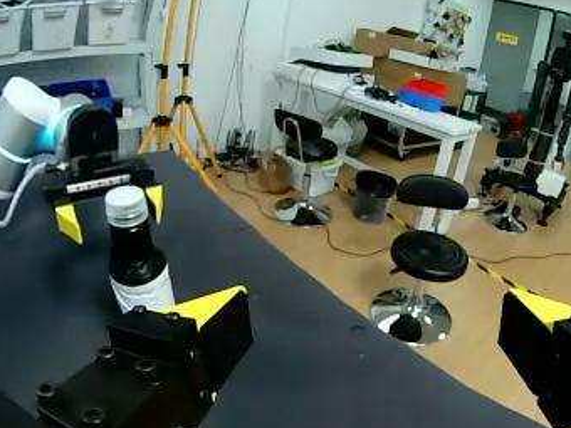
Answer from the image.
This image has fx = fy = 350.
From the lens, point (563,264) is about 1.73 metres away.
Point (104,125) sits 0.37 metres from the camera.
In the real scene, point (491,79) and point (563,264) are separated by 3.80 metres, point to point.
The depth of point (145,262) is 0.33 metres.
